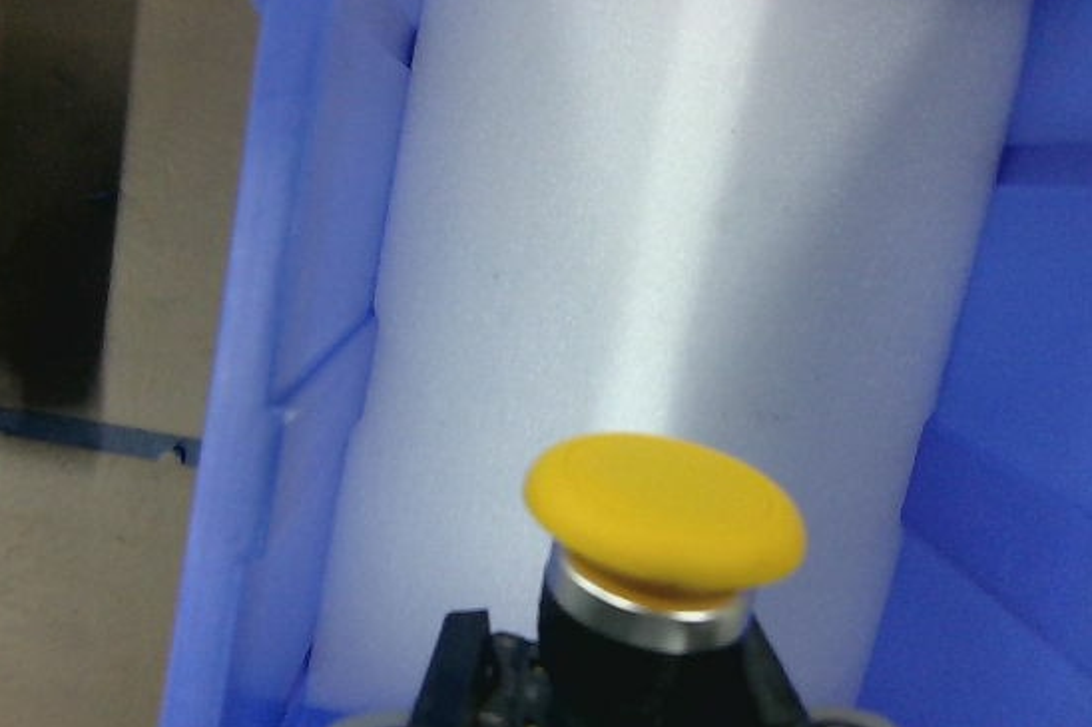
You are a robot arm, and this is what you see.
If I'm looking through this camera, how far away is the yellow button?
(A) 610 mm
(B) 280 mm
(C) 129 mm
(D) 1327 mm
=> C
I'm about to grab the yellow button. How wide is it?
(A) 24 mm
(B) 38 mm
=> B
